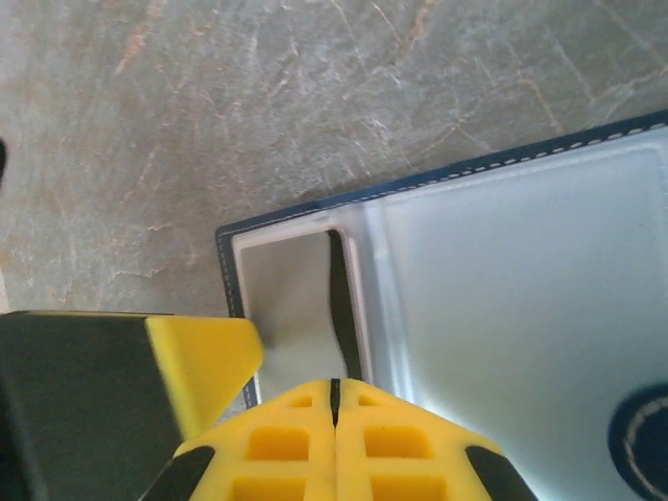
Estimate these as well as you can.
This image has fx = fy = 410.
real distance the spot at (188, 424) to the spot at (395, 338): 58 mm
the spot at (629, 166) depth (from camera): 73 mm
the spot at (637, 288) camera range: 75 mm
